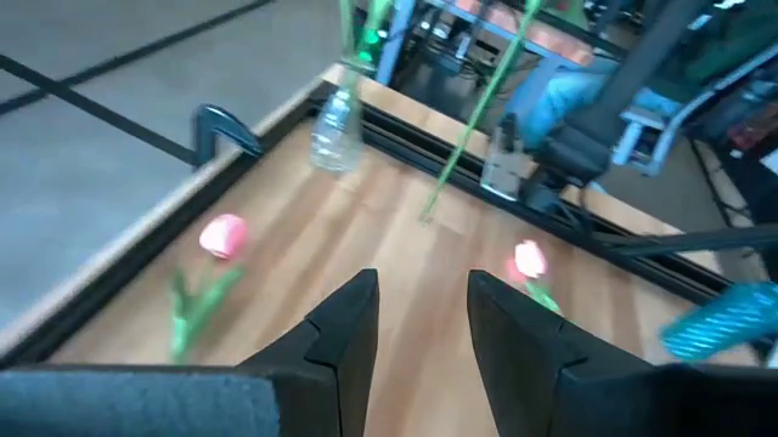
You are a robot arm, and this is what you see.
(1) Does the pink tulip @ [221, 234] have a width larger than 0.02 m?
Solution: yes
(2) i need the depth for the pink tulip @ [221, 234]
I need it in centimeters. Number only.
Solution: 38.4
